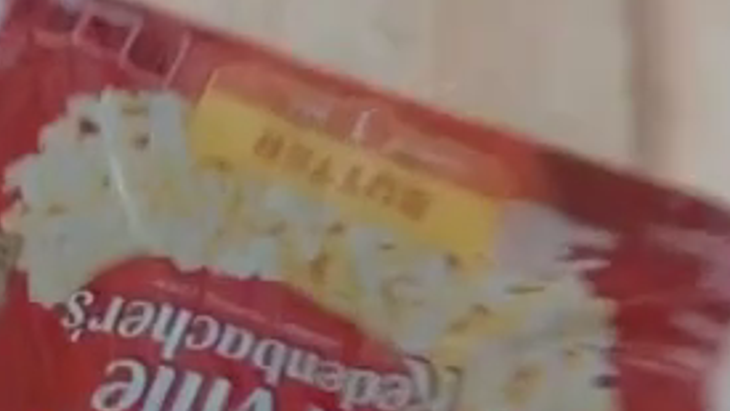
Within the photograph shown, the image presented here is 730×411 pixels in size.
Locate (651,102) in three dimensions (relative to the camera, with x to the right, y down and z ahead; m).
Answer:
(0.064, -0.023, 0.218)

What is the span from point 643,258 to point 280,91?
82 mm

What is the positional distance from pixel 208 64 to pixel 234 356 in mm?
63

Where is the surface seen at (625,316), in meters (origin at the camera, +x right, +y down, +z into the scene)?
(0.051, 0.023, 0.185)

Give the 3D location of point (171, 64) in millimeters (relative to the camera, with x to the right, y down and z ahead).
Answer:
(-40, -29, 179)

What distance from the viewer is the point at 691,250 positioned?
0.196 m

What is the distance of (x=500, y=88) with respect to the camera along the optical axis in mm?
209

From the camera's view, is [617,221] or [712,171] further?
[712,171]

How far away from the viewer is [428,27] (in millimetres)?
210

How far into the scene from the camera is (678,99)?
0.221 metres

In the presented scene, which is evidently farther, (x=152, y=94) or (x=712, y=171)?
(x=712, y=171)

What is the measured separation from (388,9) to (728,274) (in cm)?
9.3

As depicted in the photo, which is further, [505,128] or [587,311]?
[505,128]

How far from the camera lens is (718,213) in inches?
8.01

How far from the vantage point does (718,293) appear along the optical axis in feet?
0.639

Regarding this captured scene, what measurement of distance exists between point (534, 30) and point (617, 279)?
65mm

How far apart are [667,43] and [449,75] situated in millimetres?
56

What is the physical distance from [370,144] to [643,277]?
0.062 metres

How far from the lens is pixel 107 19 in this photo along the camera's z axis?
18.0cm

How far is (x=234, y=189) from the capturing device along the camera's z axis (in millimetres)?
171

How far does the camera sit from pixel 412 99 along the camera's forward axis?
0.201m
